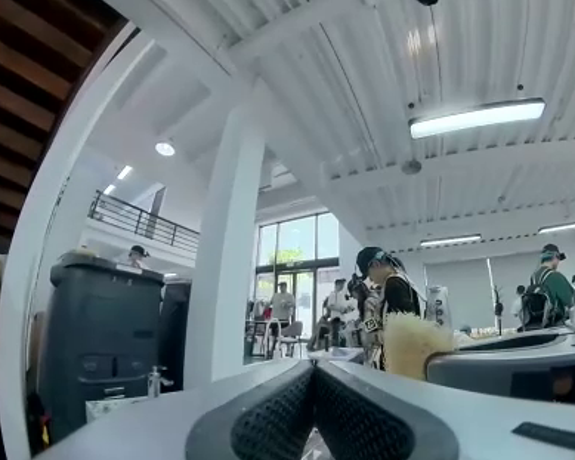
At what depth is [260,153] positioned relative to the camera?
1.732 metres

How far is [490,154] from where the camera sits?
7.054ft

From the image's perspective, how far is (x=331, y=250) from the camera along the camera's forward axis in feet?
14.451

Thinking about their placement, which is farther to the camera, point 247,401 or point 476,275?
point 476,275

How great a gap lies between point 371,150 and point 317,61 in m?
1.303

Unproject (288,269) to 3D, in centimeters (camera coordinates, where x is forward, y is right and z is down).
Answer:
(454.8, 2.4, 82.4)

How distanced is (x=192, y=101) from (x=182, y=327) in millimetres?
2339

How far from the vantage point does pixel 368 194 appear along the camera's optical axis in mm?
3535

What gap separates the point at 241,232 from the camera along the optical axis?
1.382 m

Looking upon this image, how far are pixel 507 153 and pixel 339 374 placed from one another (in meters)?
3.506

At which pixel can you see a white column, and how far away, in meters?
(225, 262), 1.222 meters

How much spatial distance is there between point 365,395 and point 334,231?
179.86 inches

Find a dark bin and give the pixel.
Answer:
(105, 336)

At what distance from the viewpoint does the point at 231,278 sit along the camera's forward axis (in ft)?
4.037

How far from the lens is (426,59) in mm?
1483

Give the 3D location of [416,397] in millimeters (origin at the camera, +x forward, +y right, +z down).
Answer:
(54, 42, 55)

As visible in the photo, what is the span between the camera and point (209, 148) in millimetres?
3041

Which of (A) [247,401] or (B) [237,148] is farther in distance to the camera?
(B) [237,148]
